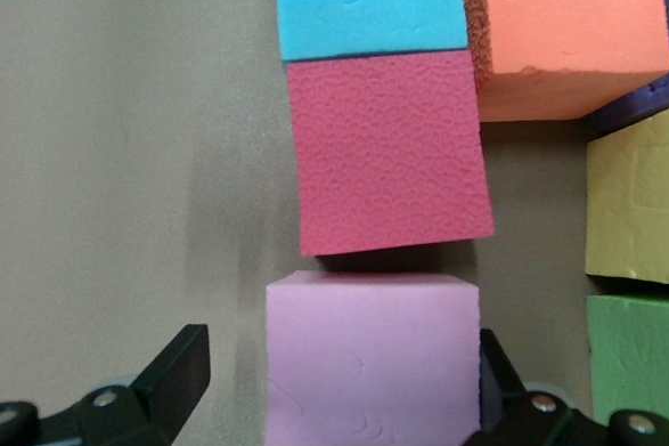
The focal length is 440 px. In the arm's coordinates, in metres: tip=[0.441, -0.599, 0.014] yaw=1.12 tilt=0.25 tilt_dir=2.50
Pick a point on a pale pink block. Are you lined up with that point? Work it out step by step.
Pale pink block: at (372, 363)
Spot straight below the gripper: (340, 351)
Gap right in the picture ≈ 0.010 m
Gap up in the picture ≈ 0.004 m
Picture right, in the arm's axes = (cos(yaw), sin(yaw)) = (cos(1.12), sin(1.12)) = (0.436, 0.900)
Picture up, in the arm's axes = (-sin(yaw), cos(yaw)) = (-0.900, 0.436)
Move = gap right × picture right + gap up × picture up = 0.010 × (0.436, 0.900) + 0.004 × (-0.900, 0.436) = (0.001, 0.011) m
Target = tip + move = (0.441, -0.599) + (0.001, 0.011) = (0.442, -0.588) m
Length of the move = √(0.001² + 0.011²) = 0.011 m
Lined up (within 0.02 m)? 0.011 < 0.02, so yes
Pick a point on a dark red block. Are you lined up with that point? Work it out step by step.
Dark red block: at (388, 149)
Spot straight below the gripper: (340, 351)
Gap right in the picture ≈ 0.017 m
Gap up in the picture ≈ 0.067 m
Picture right, in the arm's axes = (cos(yaw), sin(yaw)) = (cos(1.12), sin(1.12)) = (0.436, 0.900)
Picture up, in the arm's axes = (-sin(yaw), cos(yaw)) = (-0.900, 0.436)
Move = gap right × picture right + gap up × picture up = 0.017 × (0.436, 0.900) + 0.067 × (-0.900, 0.436) = (-0.053, 0.045) m
Target = tip + move = (0.441, -0.599) + (-0.053, 0.045) = (0.388, -0.554) m
Length of the move = √((-0.053)² + 0.045²) = 0.070 m
Lined up (within 0.02 m)? 0.070 ≥ 0.02, so no
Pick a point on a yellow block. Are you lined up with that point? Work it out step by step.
Yellow block: at (661, 191)
Spot straight below the gripper: (340, 351)
Gap right in the picture ≈ 0.113 m
Gap up in the picture ≈ 0.054 m
Picture right, in the arm's axes = (cos(yaw), sin(yaw)) = (cos(1.12), sin(1.12)) = (0.436, 0.900)
Picture up, in the arm's axes = (-sin(yaw), cos(yaw)) = (-0.900, 0.436)
Move = gap right × picture right + gap up × picture up = 0.113 × (0.436, 0.900) + 0.054 × (-0.900, 0.436) = (0.001, 0.125) m
Target = tip + move = (0.441, -0.599) + (0.001, 0.125) = (0.442, -0.474) m
Length of the move = √(0.001² + 0.125²) = 0.125 m
Lined up (within 0.02 m)? 0.125 ≥ 0.02, so no
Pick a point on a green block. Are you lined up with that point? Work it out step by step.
Green block: at (661, 372)
Spot straight below the gripper: (340, 351)
Gap right in the picture ≈ 0.109 m
Gap up in the picture ≈ -0.006 m
Picture right, in the arm's axes = (cos(yaw), sin(yaw)) = (cos(1.12), sin(1.12)) = (0.436, 0.900)
Picture up, in the arm's axes = (-sin(yaw), cos(yaw)) = (-0.900, 0.436)
Move = gap right × picture right + gap up × picture up = 0.109 × (0.436, 0.900) + (-0.006) × (-0.900, 0.436) = (0.053, 0.095) m
Target = tip + move = (0.441, -0.599) + (0.053, 0.095) = (0.494, -0.504) m
Length of the move = √(0.053² + 0.095²) = 0.109 m
Lined up (within 0.02 m)? 0.109 ≥ 0.02, so no
